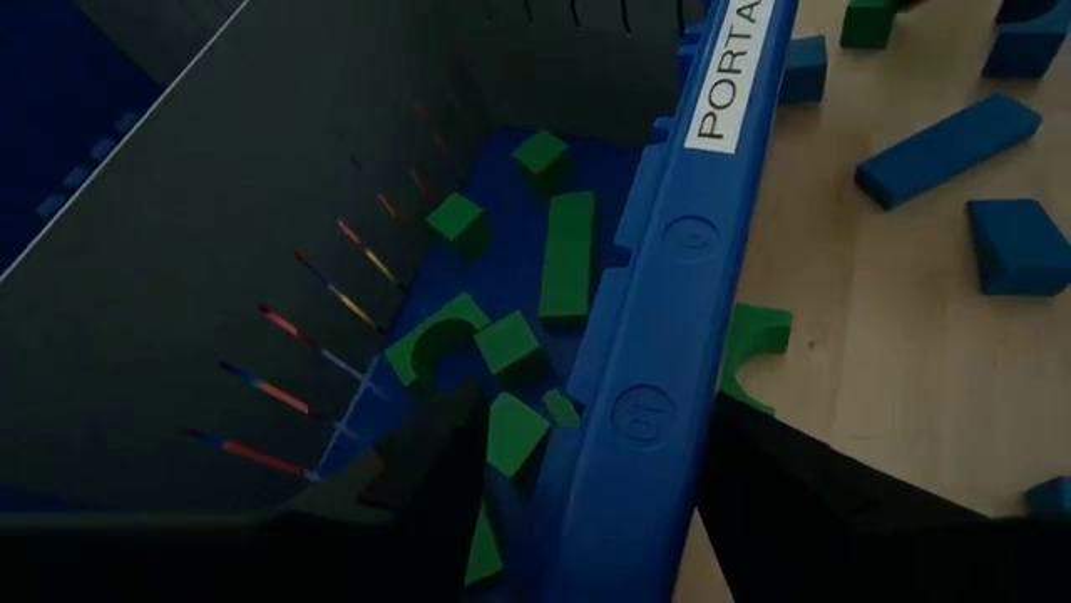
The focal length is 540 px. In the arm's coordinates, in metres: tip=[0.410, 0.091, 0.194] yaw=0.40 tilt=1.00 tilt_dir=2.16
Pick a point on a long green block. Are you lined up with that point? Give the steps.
Long green block: pixel (571, 225)
Where the gripper would land if it went straight down: (678, 571)
Error right in the picture: about -0.029 m
Error up in the picture: about 0.180 m
Picture right, in the arm's axes = (cos(yaw), sin(yaw)) = (cos(0.40), sin(0.40)) = (0.921, 0.389)
Picture up, in the arm's axes = (-sin(yaw), cos(yaw)) = (-0.389, 0.921)
Move = error right * picture right + error up * picture up = -0.029 * (0.921, 0.389) + 0.180 * (-0.389, 0.921) = (-0.097, 0.154) m
Target = tip + move = (0.410, 0.091) + (-0.097, 0.154) = (0.313, 0.245) m
Distance to move = sqrt((-0.097)^2 + 0.154^2) = 0.182 m
Lined up (within 0.02 m)? 0.182 >= 0.02, so no
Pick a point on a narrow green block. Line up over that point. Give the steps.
Narrow green block: pixel (459, 223)
Where the gripper would land if it went straight down: (678, 571)
Error right in the picture: about -0.098 m
Error up in the picture: about 0.189 m
Picture right, in the arm's axes = (cos(yaw), sin(yaw)) = (cos(0.40), sin(0.40)) = (0.921, 0.389)
Picture up, in the arm's axes = (-sin(yaw), cos(yaw)) = (-0.389, 0.921)
Move = error right * picture right + error up * picture up = -0.098 * (0.921, 0.389) + 0.189 * (-0.389, 0.921) = (-0.164, 0.136) m
Target = tip + move = (0.410, 0.091) + (-0.164, 0.136) = (0.246, 0.227) m
Distance to move = sqrt((-0.164)^2 + 0.136^2) = 0.213 m
Lined up before the move (within 0.02 m)? 0.213 >= 0.02, so no
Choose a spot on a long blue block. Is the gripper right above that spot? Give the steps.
Long blue block: pixel (998, 123)
Where the gripper would land if it went straight down: (678, 571)
Error right in the picture: about 0.217 m
Error up in the picture: about 0.215 m
Picture right, in the arm's axes = (cos(yaw), sin(yaw)) = (cos(0.40), sin(0.40)) = (0.921, 0.389)
Picture up, in the arm's axes = (-sin(yaw), cos(yaw)) = (-0.389, 0.921)
Move = error right * picture right + error up * picture up = 0.217 * (0.921, 0.389) + 0.215 * (-0.389, 0.921) = (0.116, 0.282) m
Target = tip + move = (0.410, 0.091) + (0.116, 0.282) = (0.526, 0.373) m
Distance to move = sqrt(0.116^2 + 0.282^2) = 0.305 m
Lined up (within 0.02 m)? 0.305 >= 0.02, so no
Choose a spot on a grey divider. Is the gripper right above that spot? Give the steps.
Grey divider: pixel (228, 183)
Where the gripper would land if it went straight down: (678, 571)
Error right in the picture: about -0.147 m
Error up in the picture: about 0.124 m
Picture right, in the arm's axes = (cos(yaw), sin(yaw)) = (cos(0.40), sin(0.40)) = (0.921, 0.389)
Picture up, in the arm's axes = (-sin(yaw), cos(yaw)) = (-0.389, 0.921)
Move = error right * picture right + error up * picture up = -0.147 * (0.921, 0.389) + 0.124 * (-0.389, 0.921) = (-0.184, 0.057) m
Target = tip + move = (0.410, 0.091) + (-0.184, 0.057) = (0.226, 0.148) m
Distance to move = sqrt((-0.184)^2 + 0.057^2) = 0.193 m
Lined up (within 0.02 m)? 0.193 >= 0.02, so no
